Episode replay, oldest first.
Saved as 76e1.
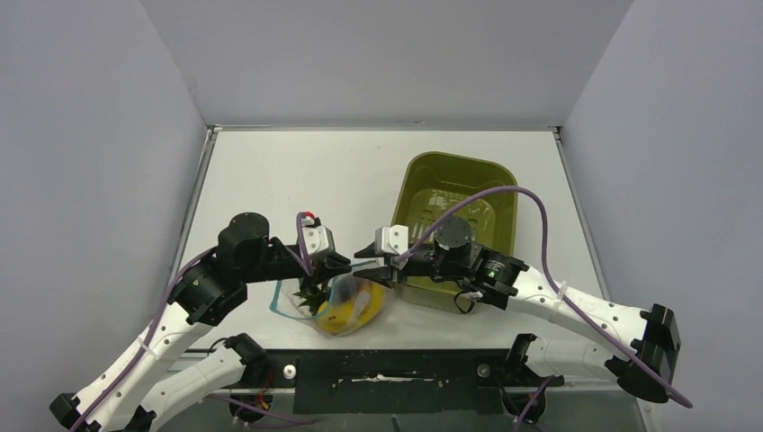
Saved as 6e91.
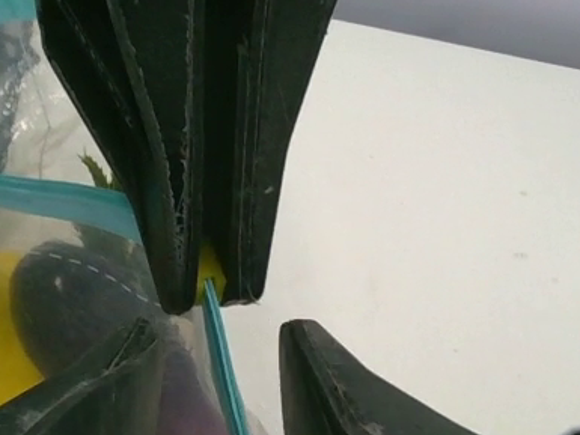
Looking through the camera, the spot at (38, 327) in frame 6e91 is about 0.169 metres away.
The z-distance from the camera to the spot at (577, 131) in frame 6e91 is 0.706 metres.
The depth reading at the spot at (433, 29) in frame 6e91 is 0.770 metres.
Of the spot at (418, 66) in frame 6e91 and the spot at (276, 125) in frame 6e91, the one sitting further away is the spot at (418, 66) in frame 6e91.
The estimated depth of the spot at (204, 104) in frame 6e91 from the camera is 0.130 metres.
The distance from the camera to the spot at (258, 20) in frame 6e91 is 0.122 metres.
